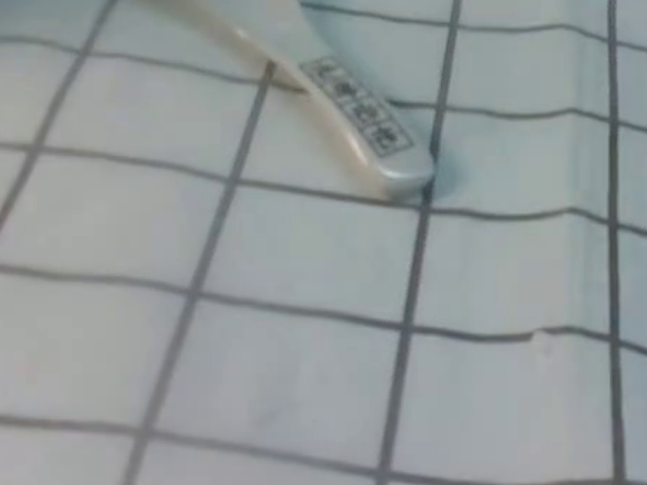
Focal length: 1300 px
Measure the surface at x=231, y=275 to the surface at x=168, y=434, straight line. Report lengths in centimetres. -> approx. 4.5 cm
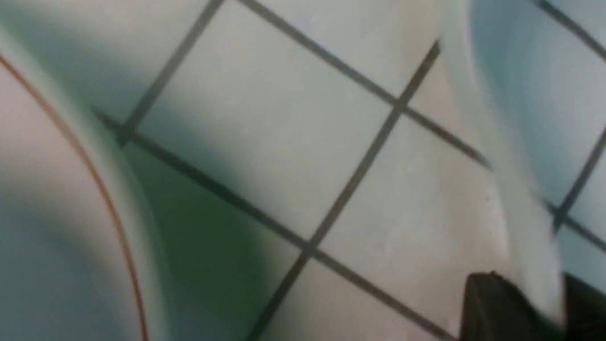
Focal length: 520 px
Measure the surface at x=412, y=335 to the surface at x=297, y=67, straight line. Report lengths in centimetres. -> approx. 6.6 cm
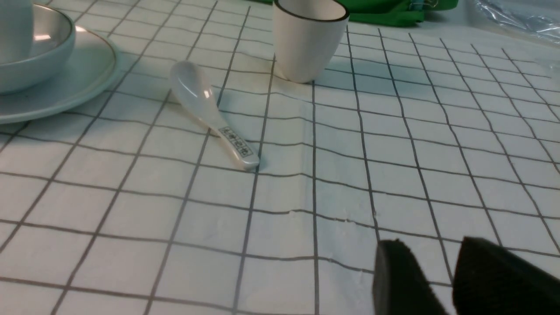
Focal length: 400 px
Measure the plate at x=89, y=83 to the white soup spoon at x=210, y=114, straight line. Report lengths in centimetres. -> approx. 11.1 cm
